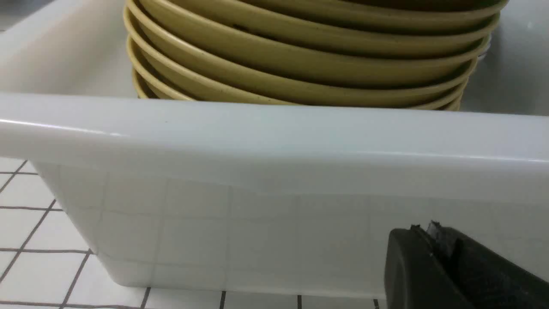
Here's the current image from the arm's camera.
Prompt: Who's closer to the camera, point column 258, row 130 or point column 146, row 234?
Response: Point column 258, row 130.

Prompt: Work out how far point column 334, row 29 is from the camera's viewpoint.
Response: 15.1 cm.

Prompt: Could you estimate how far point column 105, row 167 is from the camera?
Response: 13.0 cm.

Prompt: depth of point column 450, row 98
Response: 19.8 cm.

